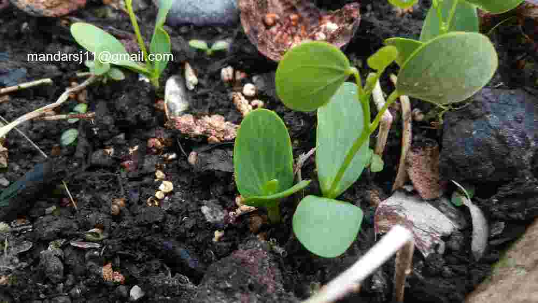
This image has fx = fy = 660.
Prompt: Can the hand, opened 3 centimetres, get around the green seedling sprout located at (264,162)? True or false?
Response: True

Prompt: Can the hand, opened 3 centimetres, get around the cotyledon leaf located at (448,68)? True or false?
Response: True

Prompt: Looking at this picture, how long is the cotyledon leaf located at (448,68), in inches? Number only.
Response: 0.7

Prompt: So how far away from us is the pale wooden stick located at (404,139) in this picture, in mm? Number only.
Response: 154

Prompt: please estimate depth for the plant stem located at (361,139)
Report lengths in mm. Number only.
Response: 129

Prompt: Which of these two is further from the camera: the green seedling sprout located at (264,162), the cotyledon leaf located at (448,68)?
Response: green seedling sprout

